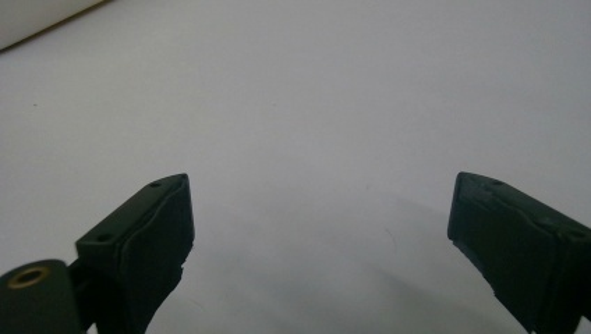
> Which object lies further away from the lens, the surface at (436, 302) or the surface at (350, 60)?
surface at (350, 60)
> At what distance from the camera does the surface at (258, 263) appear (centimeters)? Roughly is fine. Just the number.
12
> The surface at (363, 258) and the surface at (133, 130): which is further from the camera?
surface at (133, 130)
